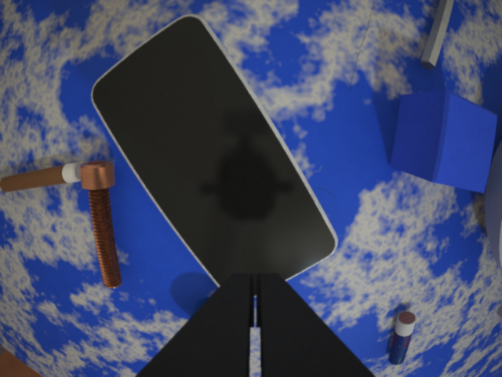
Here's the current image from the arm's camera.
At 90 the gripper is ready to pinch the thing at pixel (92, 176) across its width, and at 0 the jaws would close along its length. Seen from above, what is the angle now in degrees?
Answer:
86°
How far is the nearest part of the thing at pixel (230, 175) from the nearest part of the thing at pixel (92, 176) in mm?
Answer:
7 mm
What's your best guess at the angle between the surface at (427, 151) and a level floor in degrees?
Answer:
90°
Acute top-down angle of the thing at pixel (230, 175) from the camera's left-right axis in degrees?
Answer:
58°
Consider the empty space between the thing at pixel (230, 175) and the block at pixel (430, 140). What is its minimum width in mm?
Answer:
44 mm
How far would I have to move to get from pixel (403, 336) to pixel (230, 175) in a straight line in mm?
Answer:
165 mm
